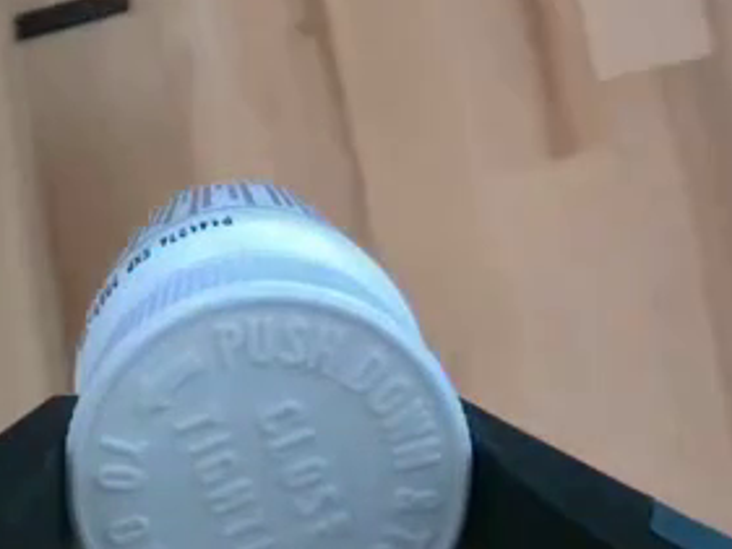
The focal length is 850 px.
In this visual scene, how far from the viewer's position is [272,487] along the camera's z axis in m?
0.085

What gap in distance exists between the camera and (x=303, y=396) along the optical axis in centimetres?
8.4

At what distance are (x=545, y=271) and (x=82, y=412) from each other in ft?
0.908

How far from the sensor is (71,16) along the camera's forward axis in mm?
350

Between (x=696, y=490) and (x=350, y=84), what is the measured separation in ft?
0.655

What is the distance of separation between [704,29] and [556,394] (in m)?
0.146

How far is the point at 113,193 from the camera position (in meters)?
0.346

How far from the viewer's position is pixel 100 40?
0.349 meters

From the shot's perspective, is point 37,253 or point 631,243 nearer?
point 37,253

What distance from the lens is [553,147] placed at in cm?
34.3

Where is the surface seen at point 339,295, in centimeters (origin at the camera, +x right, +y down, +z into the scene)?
(-0.3, 0.2, 8.4)

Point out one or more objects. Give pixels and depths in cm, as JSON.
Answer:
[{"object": "ribbed white cap", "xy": [267, 459], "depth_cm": 8.4}]

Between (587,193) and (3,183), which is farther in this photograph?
(587,193)

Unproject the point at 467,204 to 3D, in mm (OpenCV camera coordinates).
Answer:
(37, -27, 343)

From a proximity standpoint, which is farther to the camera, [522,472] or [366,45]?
[366,45]

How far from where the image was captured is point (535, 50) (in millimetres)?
345

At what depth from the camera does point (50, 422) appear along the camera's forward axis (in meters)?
0.089

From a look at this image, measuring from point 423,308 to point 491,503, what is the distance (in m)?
0.252
